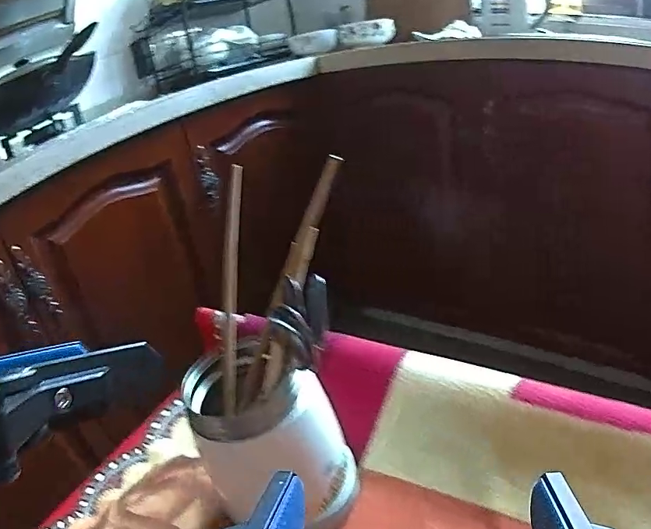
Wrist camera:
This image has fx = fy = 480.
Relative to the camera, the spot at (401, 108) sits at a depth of 40 inches.
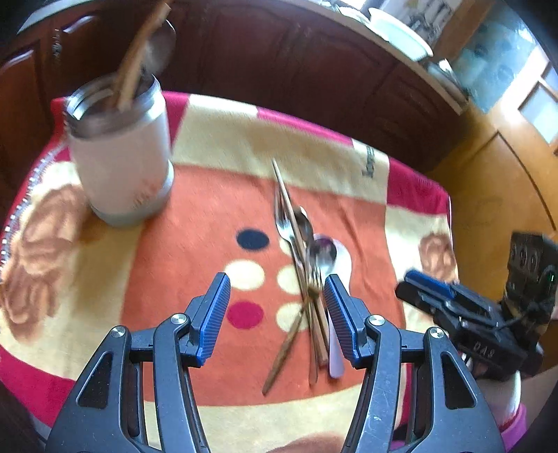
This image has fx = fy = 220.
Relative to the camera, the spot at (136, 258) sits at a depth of 7 inches.
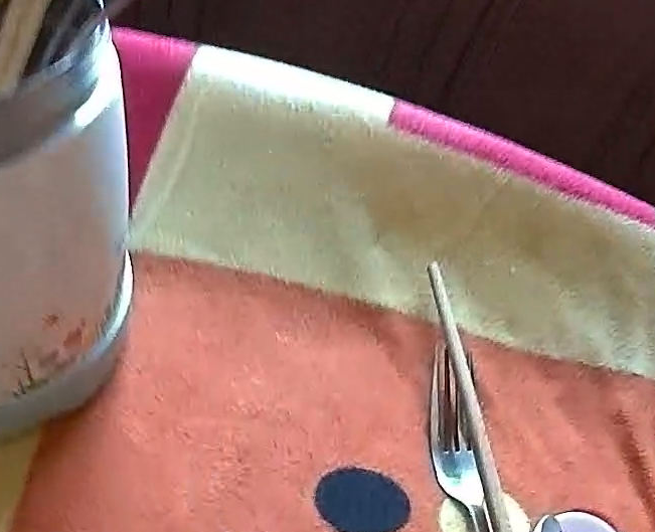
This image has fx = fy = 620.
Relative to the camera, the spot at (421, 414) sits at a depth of 10 inches.
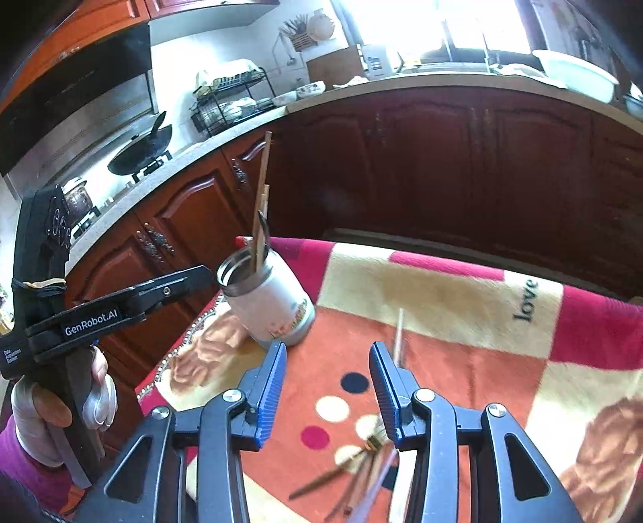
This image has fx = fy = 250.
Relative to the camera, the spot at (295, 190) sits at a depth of 44 inches.
